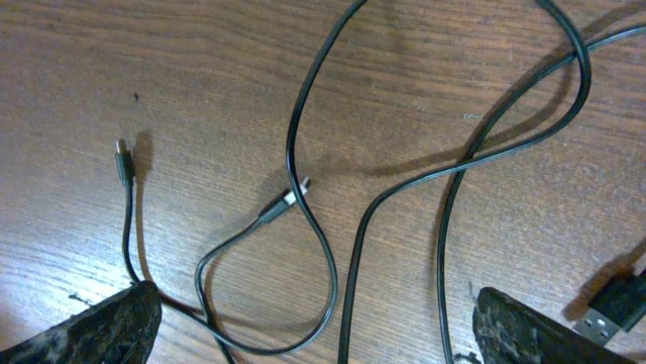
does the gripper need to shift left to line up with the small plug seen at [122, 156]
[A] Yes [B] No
A
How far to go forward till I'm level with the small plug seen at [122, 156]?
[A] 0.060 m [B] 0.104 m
B
